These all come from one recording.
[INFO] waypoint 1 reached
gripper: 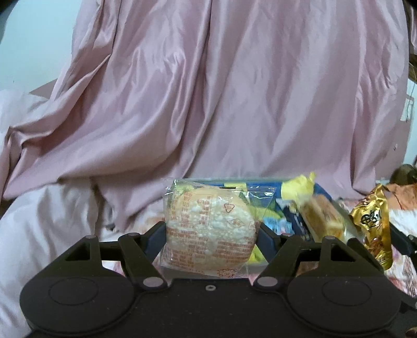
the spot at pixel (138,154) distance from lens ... 32.0cm
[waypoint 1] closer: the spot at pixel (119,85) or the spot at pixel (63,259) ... the spot at pixel (63,259)
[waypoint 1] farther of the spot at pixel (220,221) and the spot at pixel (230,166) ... the spot at pixel (230,166)
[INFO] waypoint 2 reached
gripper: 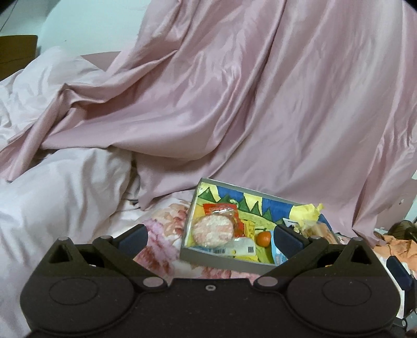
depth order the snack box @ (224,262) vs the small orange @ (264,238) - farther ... the small orange
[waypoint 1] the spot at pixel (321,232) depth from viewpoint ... 27.7cm
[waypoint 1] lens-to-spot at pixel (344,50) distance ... 35.3cm
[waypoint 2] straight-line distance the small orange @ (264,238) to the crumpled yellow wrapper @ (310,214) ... 23.9cm
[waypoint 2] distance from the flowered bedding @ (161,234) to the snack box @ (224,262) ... 13.2cm
